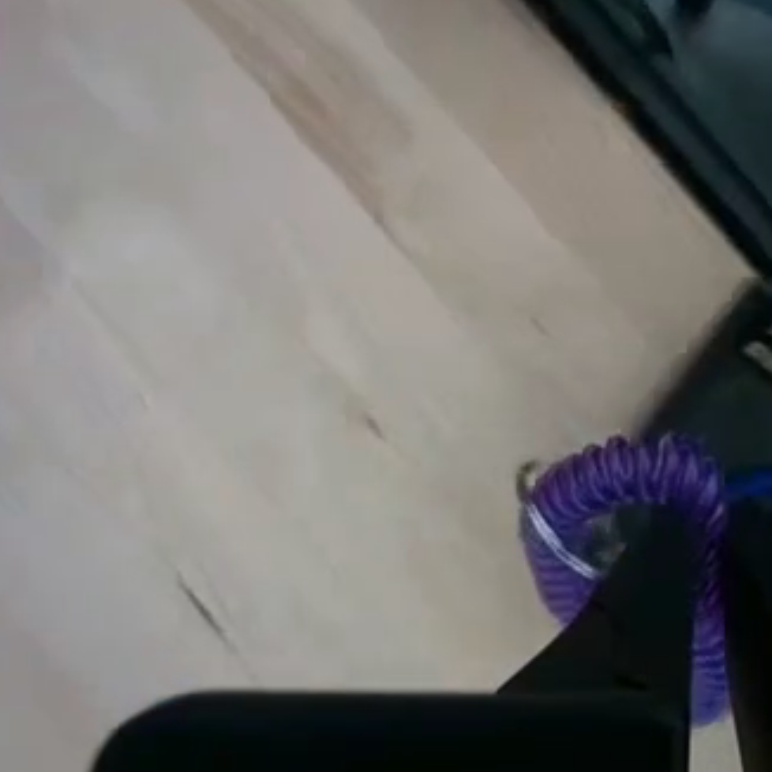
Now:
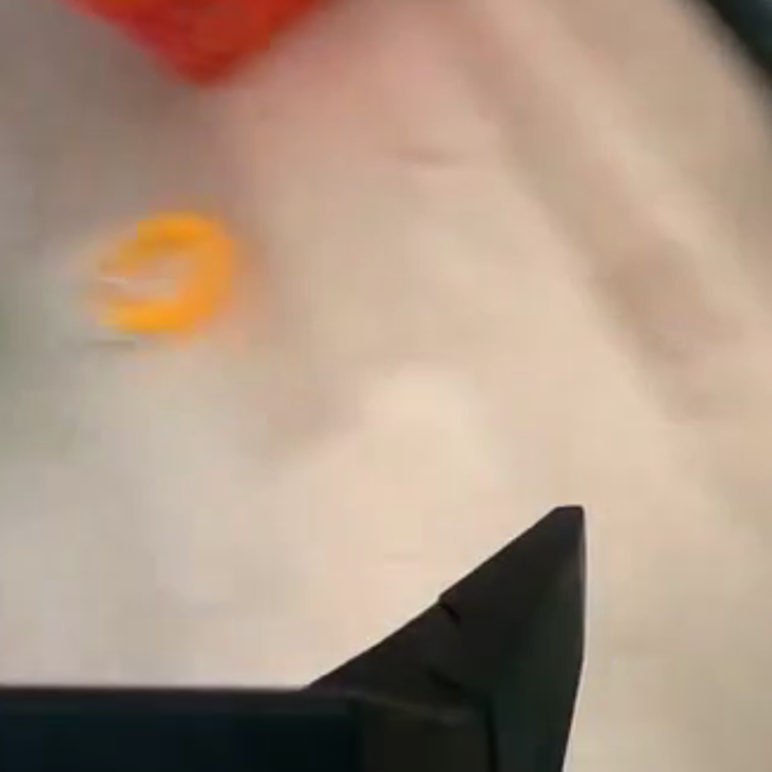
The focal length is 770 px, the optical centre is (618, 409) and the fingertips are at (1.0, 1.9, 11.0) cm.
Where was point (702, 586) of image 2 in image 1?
[435, 373]
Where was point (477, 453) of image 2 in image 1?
[194, 278]
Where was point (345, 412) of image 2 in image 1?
[45, 257]
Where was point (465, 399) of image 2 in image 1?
[163, 223]
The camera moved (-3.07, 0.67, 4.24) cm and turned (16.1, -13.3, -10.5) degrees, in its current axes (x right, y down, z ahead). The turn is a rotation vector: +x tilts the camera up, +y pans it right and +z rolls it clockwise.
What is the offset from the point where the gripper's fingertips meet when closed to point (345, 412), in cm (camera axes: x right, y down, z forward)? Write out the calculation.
Same point in image 1: (45, 257)
Lens distortion: too large to triangulate
Depth by eye ≈ 30.5 cm
Right of the camera = (x − centre x) × depth ÷ focal length = (345 − 618) × 30.5 ÷ 770 = -10.8 cm
Down from the camera = (y − centre y) × depth ÷ focal length = (412 − 409) × 30.5 ÷ 770 = 0.1 cm
From the fingertips = (right, down, depth) − fingertips = (-10.8, 0.1, 30.5) − (1.0, 1.9, 11.0) = (-11.8, -1.8, 19.5) cm
Between the fingers? no
